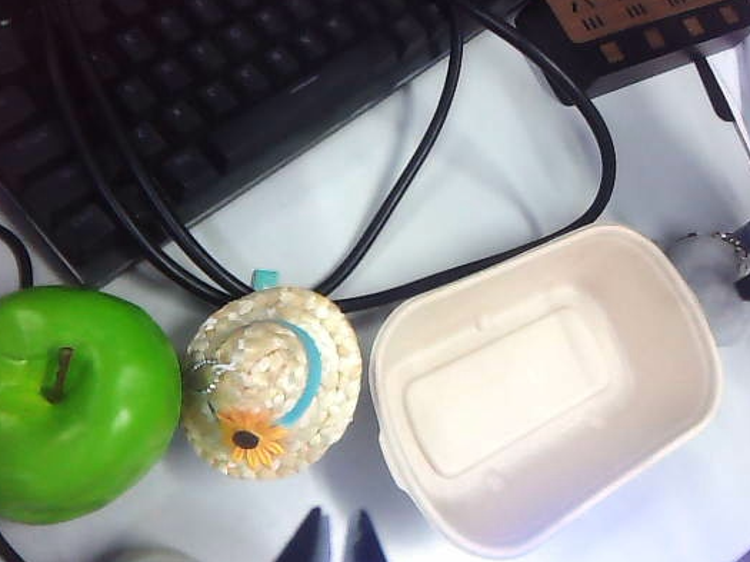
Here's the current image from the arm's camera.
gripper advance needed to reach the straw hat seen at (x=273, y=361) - 122 mm
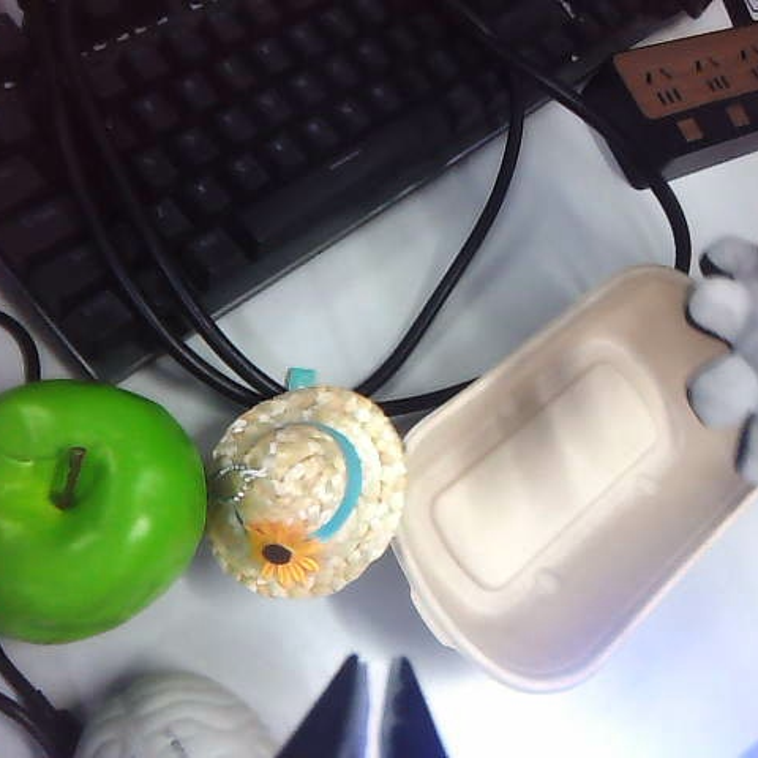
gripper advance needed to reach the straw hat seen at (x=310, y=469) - 124 mm
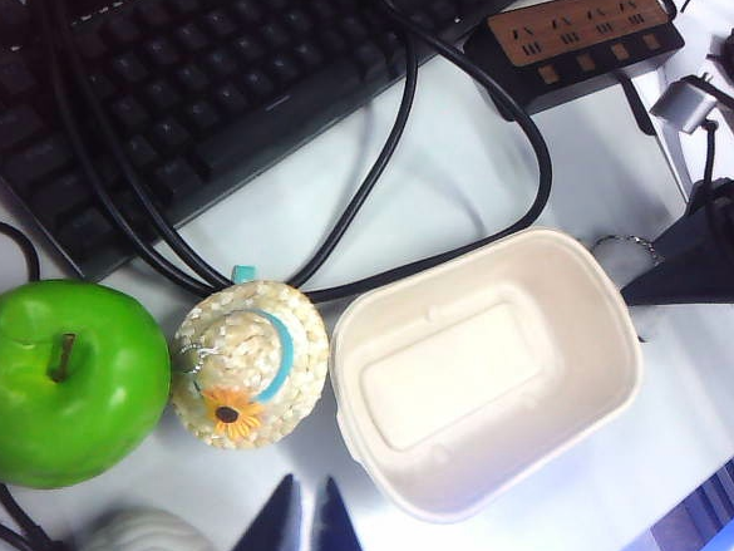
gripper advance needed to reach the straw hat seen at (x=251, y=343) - 123 mm
